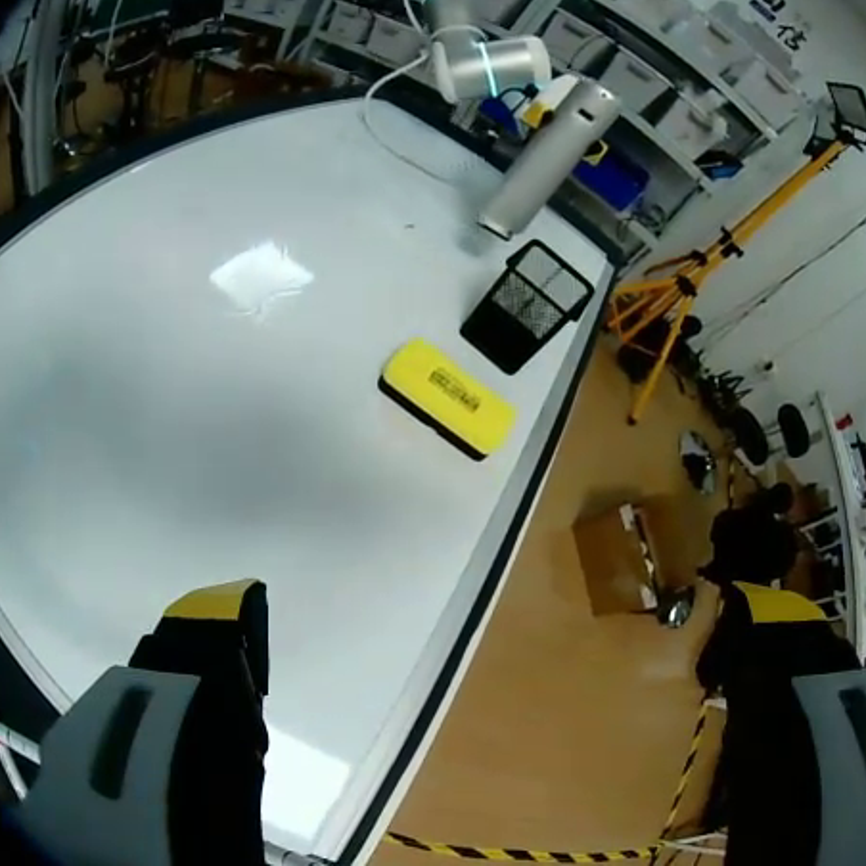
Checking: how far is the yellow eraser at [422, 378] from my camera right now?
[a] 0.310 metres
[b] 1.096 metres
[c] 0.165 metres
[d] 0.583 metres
[a]
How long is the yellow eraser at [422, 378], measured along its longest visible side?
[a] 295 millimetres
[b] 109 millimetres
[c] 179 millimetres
[b]
